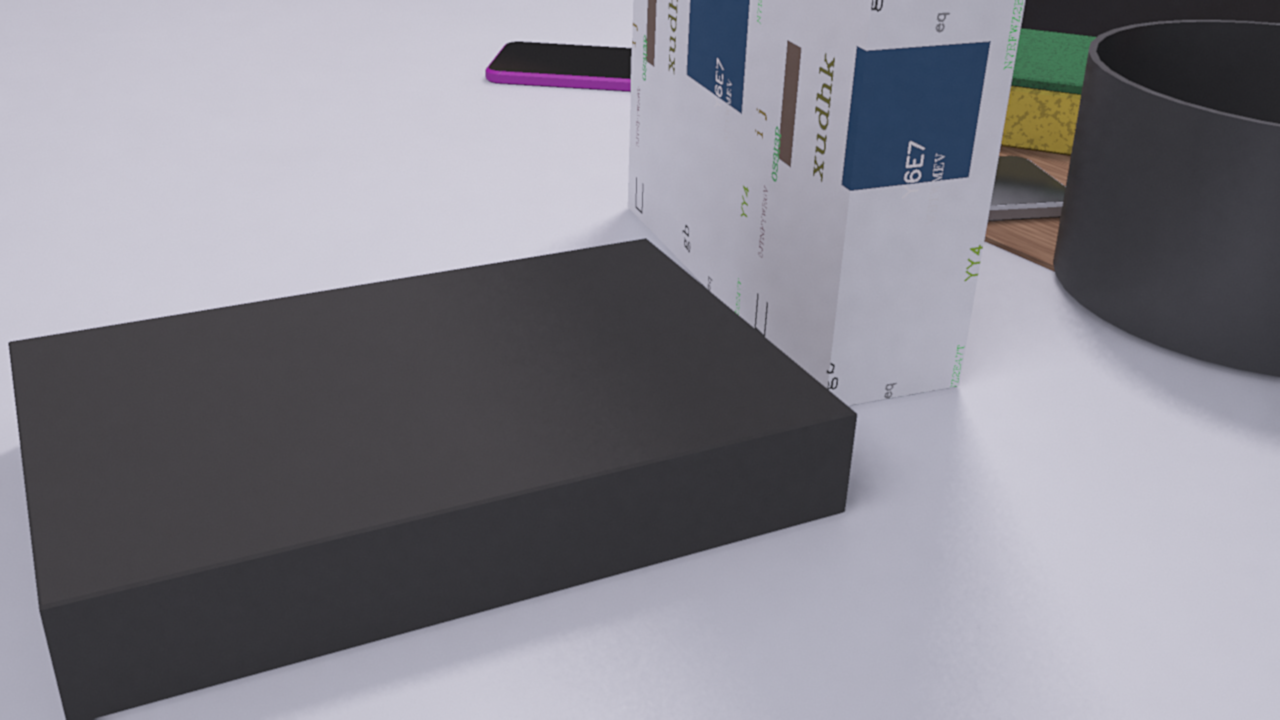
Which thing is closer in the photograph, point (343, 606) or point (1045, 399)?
point (343, 606)

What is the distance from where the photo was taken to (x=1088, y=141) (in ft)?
1.710

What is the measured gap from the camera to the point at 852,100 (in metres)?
0.409

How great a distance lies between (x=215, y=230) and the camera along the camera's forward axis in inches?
23.03

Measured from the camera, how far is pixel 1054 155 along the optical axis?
2.310ft

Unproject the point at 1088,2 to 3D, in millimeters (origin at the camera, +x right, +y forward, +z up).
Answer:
(405, 1161, 323)

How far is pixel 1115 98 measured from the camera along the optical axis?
497 millimetres

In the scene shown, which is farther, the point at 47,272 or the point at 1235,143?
the point at 47,272

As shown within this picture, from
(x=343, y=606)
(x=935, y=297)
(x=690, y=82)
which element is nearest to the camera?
(x=343, y=606)

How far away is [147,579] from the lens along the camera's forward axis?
1.004ft

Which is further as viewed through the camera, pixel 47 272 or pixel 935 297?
pixel 47 272

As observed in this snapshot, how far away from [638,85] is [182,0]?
0.532 metres

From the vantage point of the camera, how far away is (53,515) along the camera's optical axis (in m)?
0.327

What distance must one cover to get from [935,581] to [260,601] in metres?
0.189

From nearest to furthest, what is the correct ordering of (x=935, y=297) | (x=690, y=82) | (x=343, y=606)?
(x=343, y=606) < (x=935, y=297) < (x=690, y=82)

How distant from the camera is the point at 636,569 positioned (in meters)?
0.374

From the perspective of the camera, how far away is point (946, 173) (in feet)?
1.410

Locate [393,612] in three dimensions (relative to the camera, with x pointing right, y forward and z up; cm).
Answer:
(-6.5, 34.2, -6.7)

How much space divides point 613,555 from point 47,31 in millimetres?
703

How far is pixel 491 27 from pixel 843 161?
22.01 inches

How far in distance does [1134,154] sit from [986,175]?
9.2 cm

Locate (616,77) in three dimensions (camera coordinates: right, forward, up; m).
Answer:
(-0.014, 0.792, 0.174)

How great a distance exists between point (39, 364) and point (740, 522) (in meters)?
0.220
